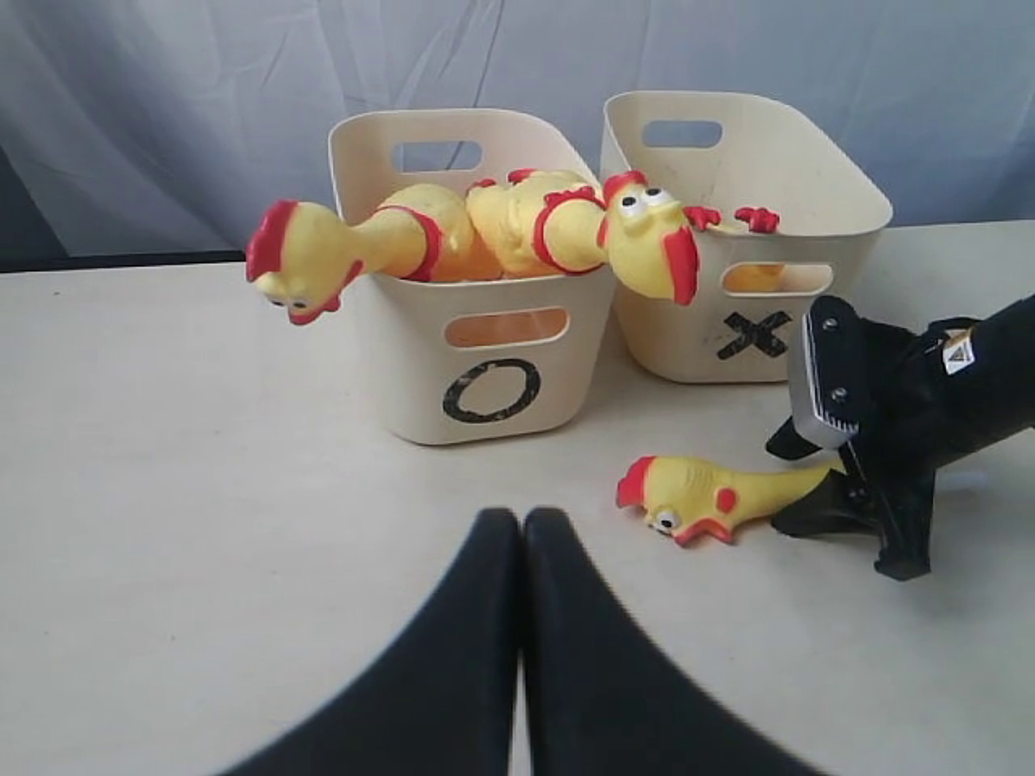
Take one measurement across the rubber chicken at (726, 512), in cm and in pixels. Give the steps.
True span ≈ 4.5 cm
Edges: (726, 542), (728, 469)
Span in the image = √((728 - 726)² + (542 - 469)²) = 73 px
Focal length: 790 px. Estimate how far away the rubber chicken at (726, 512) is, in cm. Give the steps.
Distance from the camera = focal length · true span / span in the image = 790 · 4.5 / 73 = 48.7 cm
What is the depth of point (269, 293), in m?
0.362
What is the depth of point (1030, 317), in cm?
34.2
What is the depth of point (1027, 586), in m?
0.497
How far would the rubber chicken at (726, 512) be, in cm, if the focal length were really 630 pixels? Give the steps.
Distance from the camera = focal length · true span / span in the image = 630 · 4.5 / 73 = 38.8 cm
